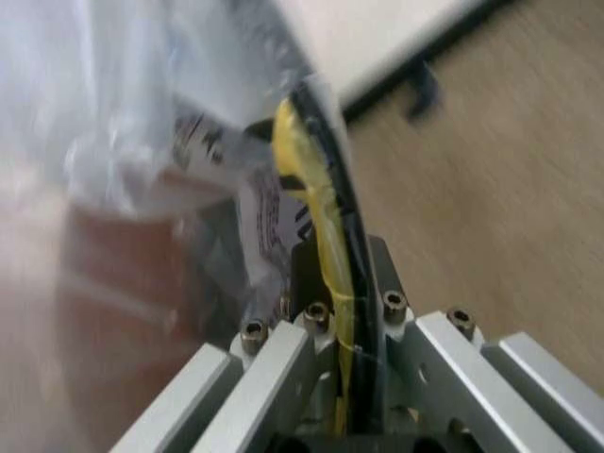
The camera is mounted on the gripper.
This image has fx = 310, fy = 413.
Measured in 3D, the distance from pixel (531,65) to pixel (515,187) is 12 centimeters.
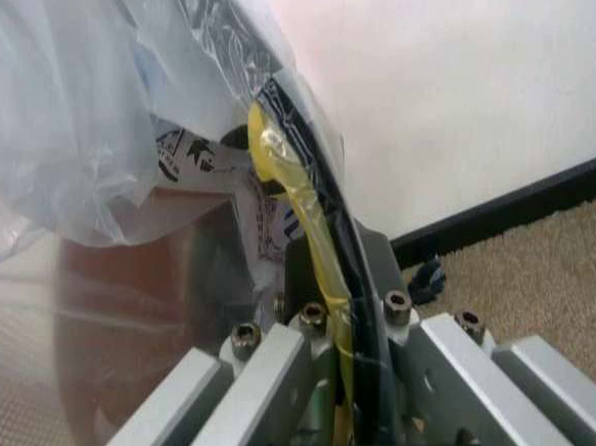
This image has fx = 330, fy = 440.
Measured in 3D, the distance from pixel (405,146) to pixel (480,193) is 12 centimeters.
